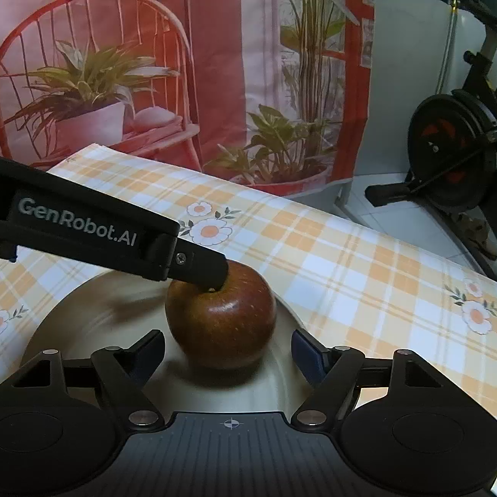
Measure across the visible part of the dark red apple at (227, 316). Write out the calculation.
Actual size ~ 5.2 cm
Endpoints: (173, 336), (275, 299)
Apparent size = sqrt((275 - 173)**2 + (336 - 299)**2) = 109 px
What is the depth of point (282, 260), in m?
0.241
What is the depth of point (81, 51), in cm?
35.0
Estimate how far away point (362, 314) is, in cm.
19.9
